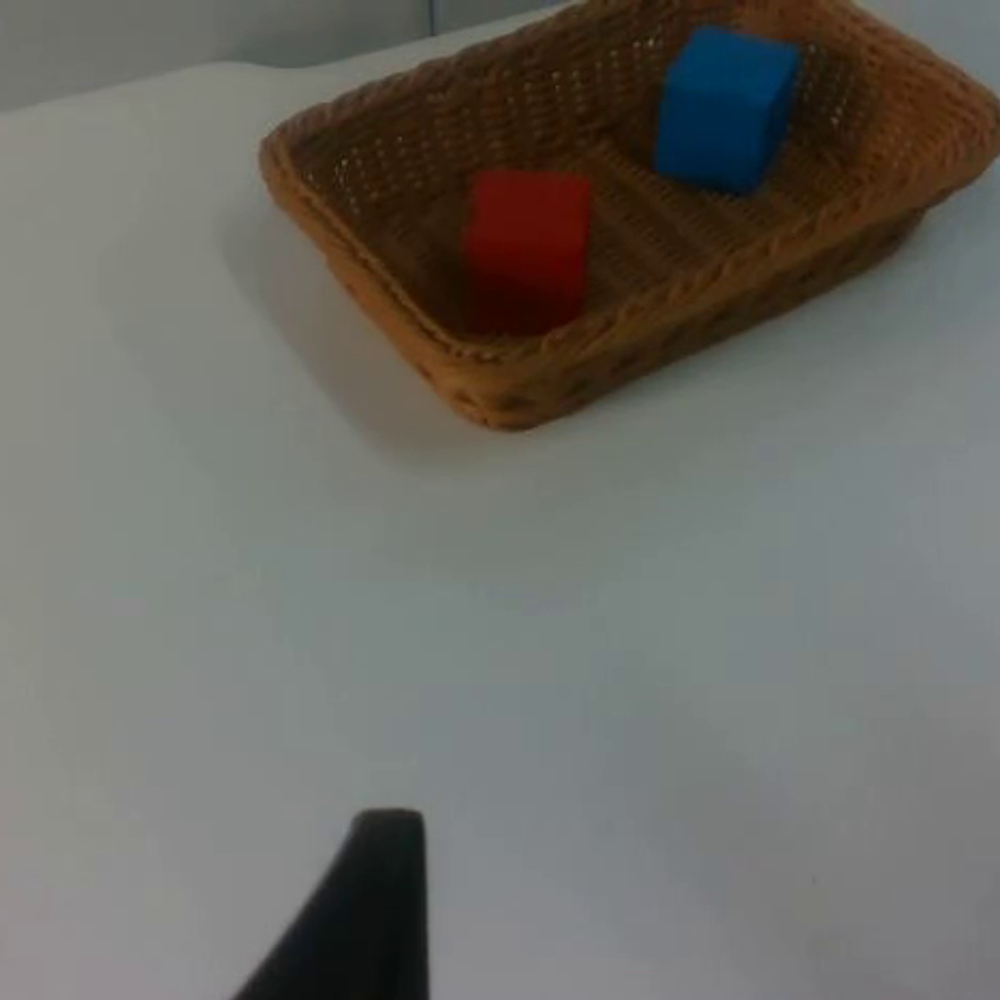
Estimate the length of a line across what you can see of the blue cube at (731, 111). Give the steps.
Physical size ≈ 5.8 cm
Opposite edges: (664, 98), (786, 122)
Size in pixels = sqrt((786 - 664)^2 + (122 - 98)^2) = 124 px
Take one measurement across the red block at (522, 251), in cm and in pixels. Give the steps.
Physical size ≈ 4.9 cm
Opposite edges: (464, 251), (586, 251)
Size in pixels = 586 - 464 = 122 px
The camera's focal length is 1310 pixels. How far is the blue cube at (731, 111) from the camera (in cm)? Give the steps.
Depth = focal length * physical size / size in pixels = 1310 * 5.8 / 124 = 61.3 cm
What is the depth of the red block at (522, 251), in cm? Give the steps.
Depth = focal length * physical size / size in pixels = 1310 * 4.9 / 122 = 52.6 cm
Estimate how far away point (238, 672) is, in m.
0.469
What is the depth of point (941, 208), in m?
0.632
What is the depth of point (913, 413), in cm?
54.5
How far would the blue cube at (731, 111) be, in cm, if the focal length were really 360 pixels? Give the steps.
Depth = focal length * physical size / size in pixels = 360 * 5.8 / 124 = 16.8 cm
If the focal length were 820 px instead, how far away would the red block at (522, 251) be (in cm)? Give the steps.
Depth = focal length * physical size / size in pixels = 820 * 4.9 / 122 = 32.9 cm
